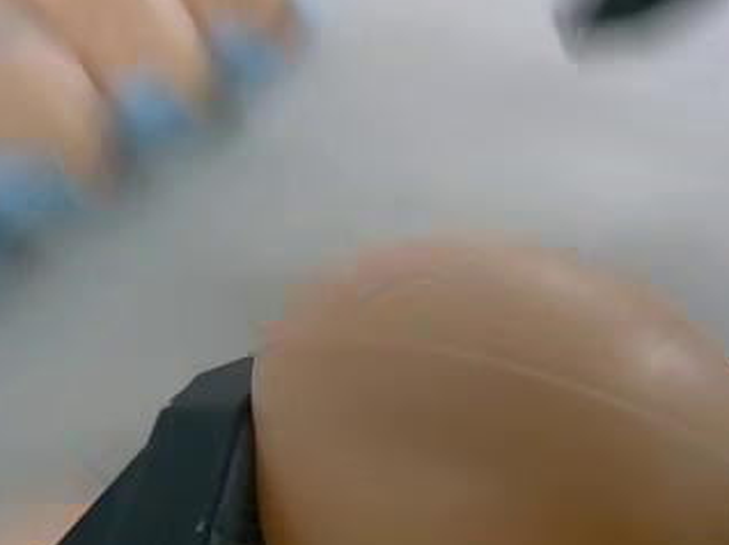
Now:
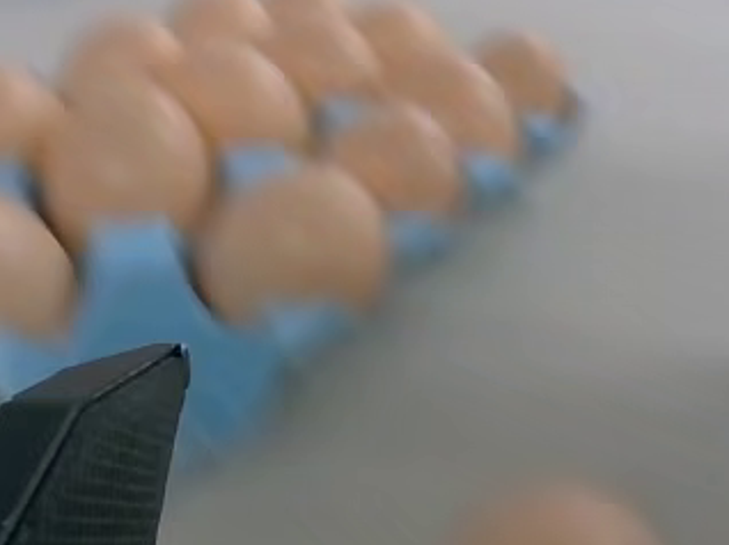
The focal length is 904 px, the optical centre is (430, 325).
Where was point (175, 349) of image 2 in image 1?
on the gripper
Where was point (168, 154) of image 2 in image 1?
out of view
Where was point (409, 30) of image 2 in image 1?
out of view
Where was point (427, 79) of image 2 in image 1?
out of view
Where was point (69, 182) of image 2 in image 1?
out of view
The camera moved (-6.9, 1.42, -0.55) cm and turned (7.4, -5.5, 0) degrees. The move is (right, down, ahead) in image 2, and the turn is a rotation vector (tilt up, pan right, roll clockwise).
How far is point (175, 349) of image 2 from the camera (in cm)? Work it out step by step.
In image 1: it moves with the camera, so can't triangulate
Estimated depth ≈ 10.1 cm
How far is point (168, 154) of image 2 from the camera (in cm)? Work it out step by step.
In image 1: out of view, so can't triangulate
Estimated depth ≈ 21.4 cm
